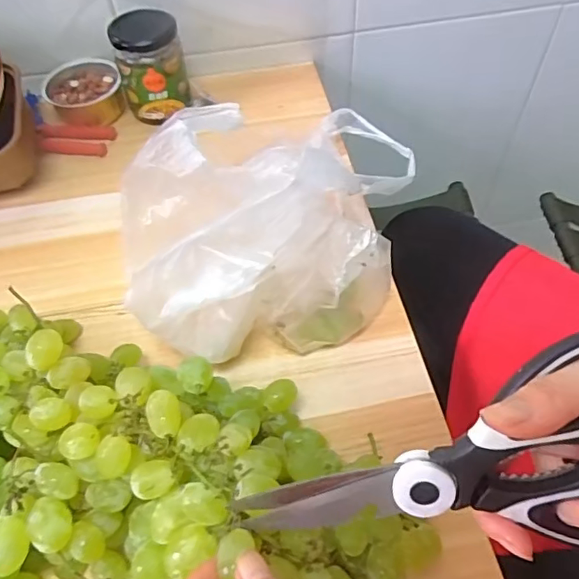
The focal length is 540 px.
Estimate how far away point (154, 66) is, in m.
0.52
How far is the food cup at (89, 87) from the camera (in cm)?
57.9
